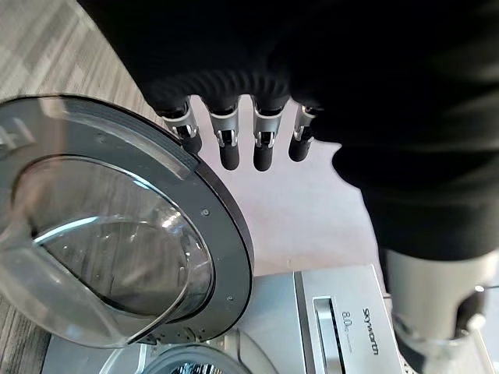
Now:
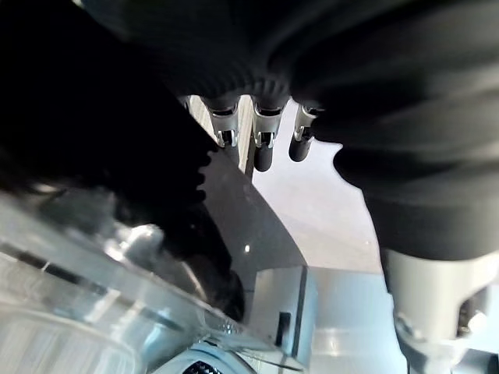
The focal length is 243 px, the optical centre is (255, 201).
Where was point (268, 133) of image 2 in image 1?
on the gripper
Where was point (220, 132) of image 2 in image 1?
on the gripper
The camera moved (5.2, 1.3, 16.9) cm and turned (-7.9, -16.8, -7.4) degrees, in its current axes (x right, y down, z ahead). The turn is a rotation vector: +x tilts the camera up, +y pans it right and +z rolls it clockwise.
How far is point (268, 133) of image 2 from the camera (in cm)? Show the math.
Same point in image 1: it moves with the camera, so can't triangulate
Depth by eye ≈ 15.0 cm
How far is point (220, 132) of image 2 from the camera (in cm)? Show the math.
Same point in image 1: it moves with the camera, so can't triangulate
Depth by eye ≈ 15.3 cm
